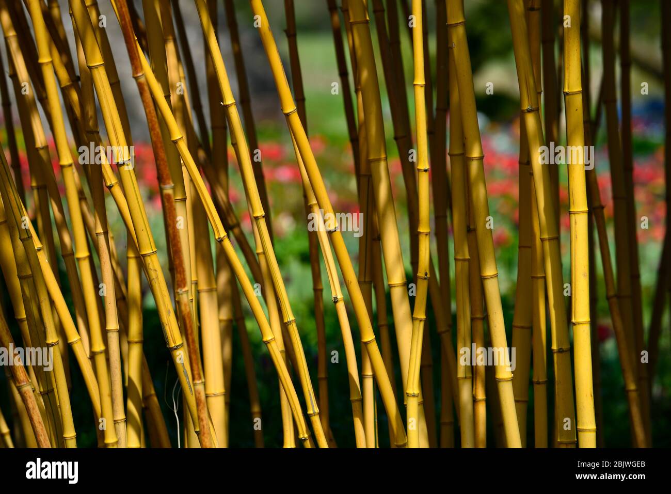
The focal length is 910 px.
(1) In this picture, how far from the camera is the yellow bamboo cane at (105, 259)?
Solution: About 4.3 feet
